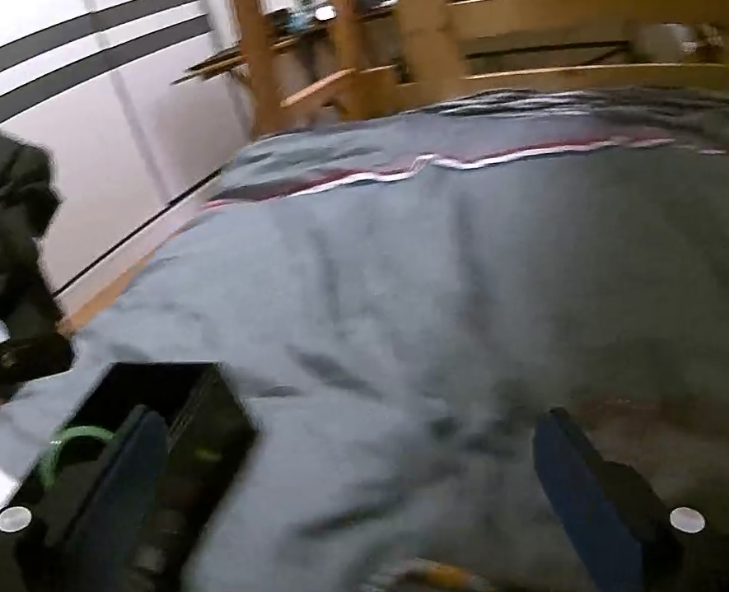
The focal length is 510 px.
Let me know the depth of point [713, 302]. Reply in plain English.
By my estimate, point [713, 302] is 30.2 centimetres from the camera.
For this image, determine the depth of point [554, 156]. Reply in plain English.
The depth of point [554, 156] is 50.6 centimetres.
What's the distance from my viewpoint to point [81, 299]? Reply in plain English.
The z-distance from the camera to point [81, 299] is 195.8 centimetres.
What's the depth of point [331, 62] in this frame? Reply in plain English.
From the viewpoint of this photo, point [331, 62] is 190.2 centimetres away.
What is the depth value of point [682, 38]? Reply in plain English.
Seen from the camera, point [682, 38] lies at a depth of 147.3 centimetres.
